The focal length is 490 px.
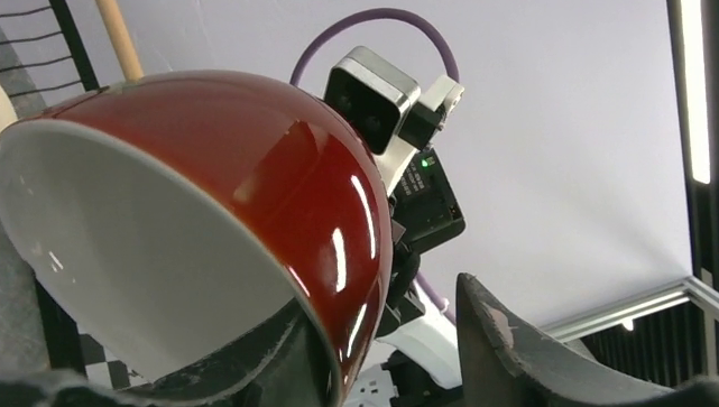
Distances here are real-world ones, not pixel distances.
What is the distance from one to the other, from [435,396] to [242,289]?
0.409 metres

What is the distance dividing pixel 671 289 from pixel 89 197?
1.048m

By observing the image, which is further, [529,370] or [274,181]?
[274,181]

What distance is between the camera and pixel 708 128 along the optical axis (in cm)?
255.3

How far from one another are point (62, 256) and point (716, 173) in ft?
10.502

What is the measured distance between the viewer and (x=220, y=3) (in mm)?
711

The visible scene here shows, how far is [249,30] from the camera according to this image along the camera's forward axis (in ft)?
2.378

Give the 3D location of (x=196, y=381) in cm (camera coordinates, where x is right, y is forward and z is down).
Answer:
(-2.4, 7.2, 2.6)

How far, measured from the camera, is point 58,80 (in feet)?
2.377

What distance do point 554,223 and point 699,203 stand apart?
2.500 meters

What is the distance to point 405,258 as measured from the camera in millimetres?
361

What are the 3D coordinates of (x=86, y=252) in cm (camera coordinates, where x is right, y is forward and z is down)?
(-8.7, 16.1, 1.6)

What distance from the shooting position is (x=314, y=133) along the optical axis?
0.127 meters

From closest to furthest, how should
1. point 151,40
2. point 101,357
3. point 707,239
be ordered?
point 101,357 → point 151,40 → point 707,239

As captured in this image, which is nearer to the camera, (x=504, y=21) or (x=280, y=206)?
(x=280, y=206)

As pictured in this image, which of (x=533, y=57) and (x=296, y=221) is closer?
(x=296, y=221)

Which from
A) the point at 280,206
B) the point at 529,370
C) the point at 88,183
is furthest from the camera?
the point at 88,183

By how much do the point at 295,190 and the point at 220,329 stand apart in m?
0.083

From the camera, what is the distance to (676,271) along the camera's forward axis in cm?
91.0

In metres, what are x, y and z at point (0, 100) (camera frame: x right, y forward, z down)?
(-0.316, 0.455, -0.091)

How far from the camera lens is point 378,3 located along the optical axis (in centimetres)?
72.3

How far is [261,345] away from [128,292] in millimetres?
102

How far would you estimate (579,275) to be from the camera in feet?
2.953
